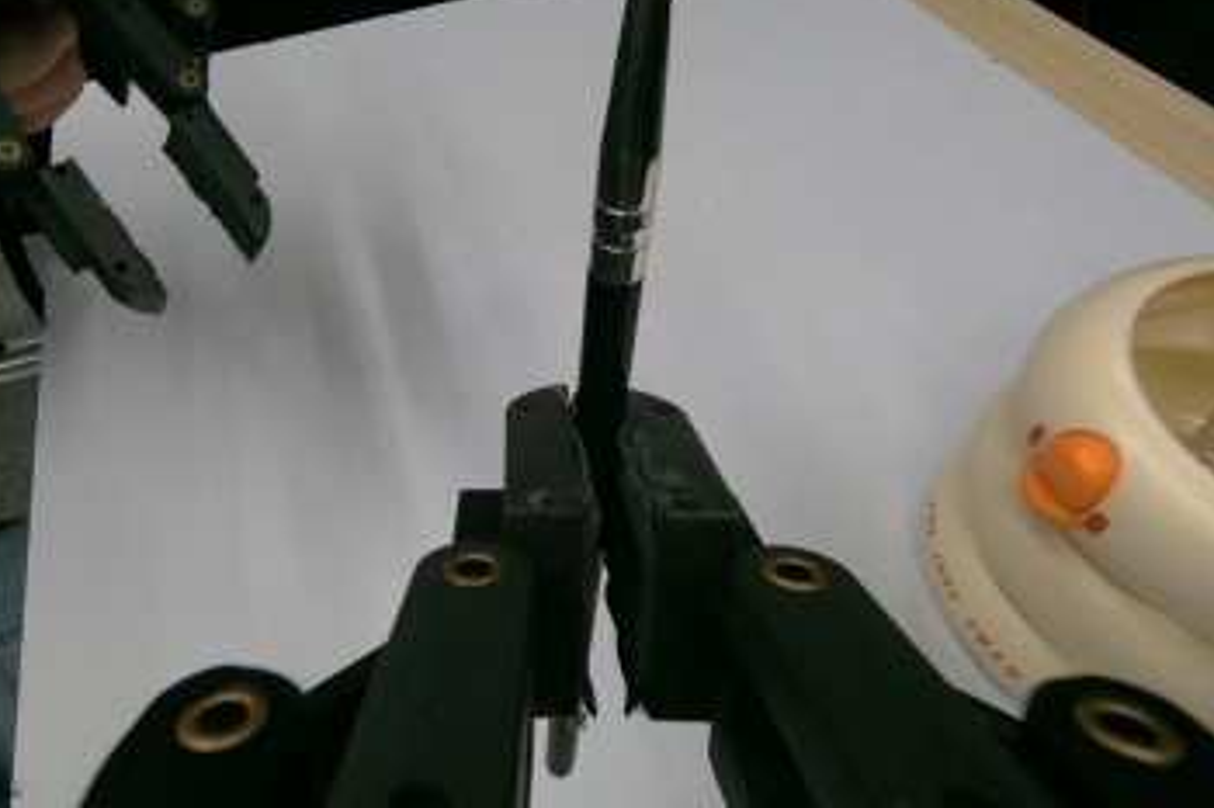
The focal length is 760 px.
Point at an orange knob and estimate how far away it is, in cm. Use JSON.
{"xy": [1070, 473], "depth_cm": 15.7}
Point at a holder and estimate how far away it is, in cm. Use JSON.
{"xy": [1115, 480], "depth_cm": 15.2}
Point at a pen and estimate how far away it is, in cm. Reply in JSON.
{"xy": [622, 199], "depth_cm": 7.6}
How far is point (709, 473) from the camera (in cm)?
8.1
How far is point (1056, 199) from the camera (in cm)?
33.5
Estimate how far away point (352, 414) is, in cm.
29.6
